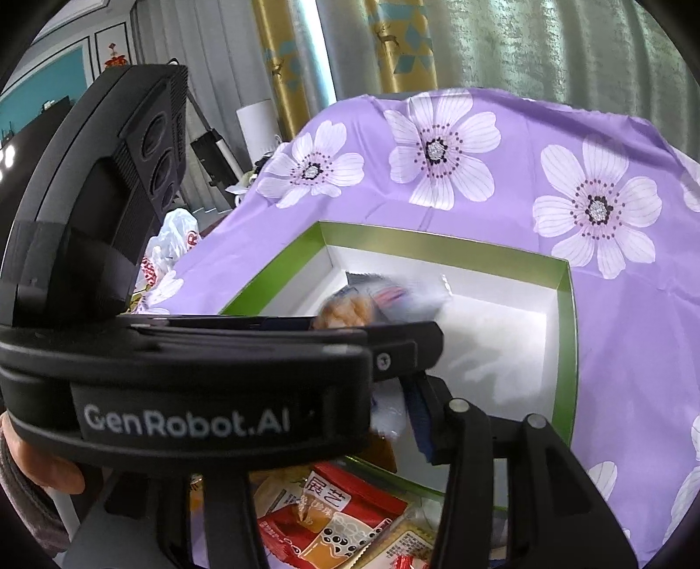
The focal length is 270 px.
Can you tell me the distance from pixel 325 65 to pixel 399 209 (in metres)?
0.77

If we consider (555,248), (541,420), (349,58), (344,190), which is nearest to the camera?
(541,420)

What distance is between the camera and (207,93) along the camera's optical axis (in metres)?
1.10

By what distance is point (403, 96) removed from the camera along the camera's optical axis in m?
0.42

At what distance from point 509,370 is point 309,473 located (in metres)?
0.17

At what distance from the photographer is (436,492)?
9.2 centimetres

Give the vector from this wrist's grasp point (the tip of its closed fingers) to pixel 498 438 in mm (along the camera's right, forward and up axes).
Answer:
(44, -65, -11)

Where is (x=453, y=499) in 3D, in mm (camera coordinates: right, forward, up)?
(22, 41, -46)

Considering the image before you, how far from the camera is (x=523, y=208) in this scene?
345 millimetres

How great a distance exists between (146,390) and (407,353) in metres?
0.07

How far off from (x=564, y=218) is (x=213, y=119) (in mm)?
1702

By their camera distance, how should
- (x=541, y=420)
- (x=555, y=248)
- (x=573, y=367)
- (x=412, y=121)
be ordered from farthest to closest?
(x=412, y=121), (x=555, y=248), (x=573, y=367), (x=541, y=420)

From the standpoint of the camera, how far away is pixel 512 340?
0.21m

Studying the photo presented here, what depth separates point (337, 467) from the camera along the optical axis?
0.13 m

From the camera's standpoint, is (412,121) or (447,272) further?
(412,121)

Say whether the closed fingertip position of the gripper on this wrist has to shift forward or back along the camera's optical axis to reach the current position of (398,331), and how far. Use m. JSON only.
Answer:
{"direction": "back", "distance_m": 0.044}

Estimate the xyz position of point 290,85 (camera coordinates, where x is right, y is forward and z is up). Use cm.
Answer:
(-25.6, 88.2, 84.8)

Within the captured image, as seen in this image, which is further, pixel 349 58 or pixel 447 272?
pixel 349 58

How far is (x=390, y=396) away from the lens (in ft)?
0.34

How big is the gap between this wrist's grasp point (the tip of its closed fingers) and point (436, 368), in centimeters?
11.4

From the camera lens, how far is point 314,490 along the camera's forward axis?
12.3 cm

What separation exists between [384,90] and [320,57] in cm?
27.6

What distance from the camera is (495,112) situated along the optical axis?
32.5cm

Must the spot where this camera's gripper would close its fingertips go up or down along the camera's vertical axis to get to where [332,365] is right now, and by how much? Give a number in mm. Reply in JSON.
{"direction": "up", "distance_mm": 25}

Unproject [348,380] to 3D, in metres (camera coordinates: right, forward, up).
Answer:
(0.000, 0.039, -0.014)

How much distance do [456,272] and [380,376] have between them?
200 mm

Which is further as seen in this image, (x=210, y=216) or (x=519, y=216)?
(x=210, y=216)
